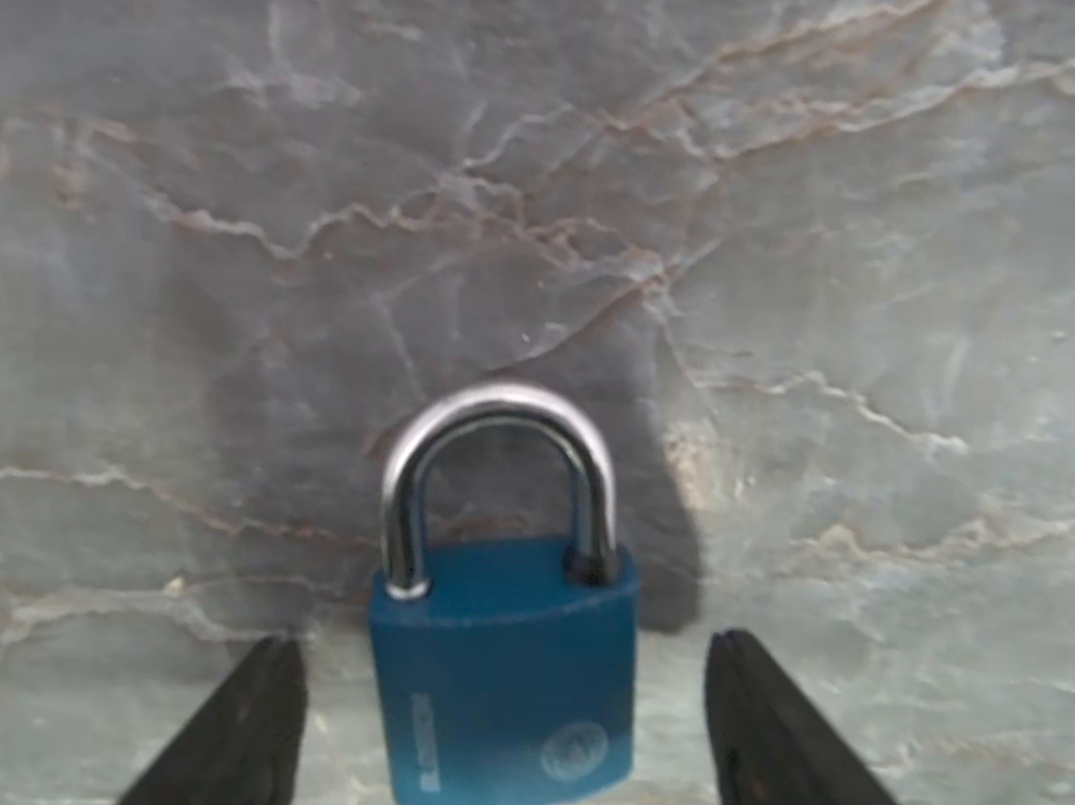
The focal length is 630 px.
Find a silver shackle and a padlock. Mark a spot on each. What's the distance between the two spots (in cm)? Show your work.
Silver shackle: at (491, 403), depth ≈ 8.5 cm
Padlock: at (503, 626), depth ≈ 8.4 cm
Offset in the image plane ≈ 2.7 cm
Depth offset = 8.5 - 8.4 = 0.1 cm
Total distance = √(offset in the image plane² + depth offset²) = √(2.7² + 0.1²) = 2.7 cm
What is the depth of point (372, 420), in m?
0.087
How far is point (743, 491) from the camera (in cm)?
9.7
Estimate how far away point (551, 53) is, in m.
0.075
